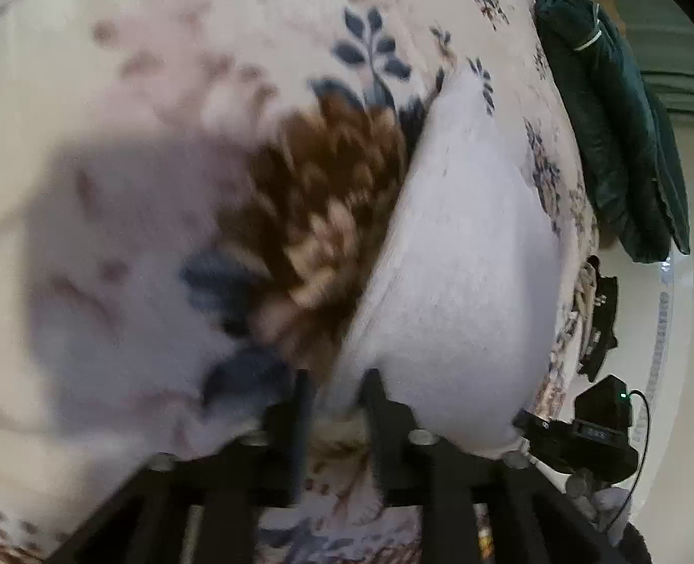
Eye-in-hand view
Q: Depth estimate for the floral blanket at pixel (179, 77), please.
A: 8.2 cm
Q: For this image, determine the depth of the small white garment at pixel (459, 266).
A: 15.3 cm
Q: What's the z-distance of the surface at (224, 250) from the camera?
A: 10.4 cm
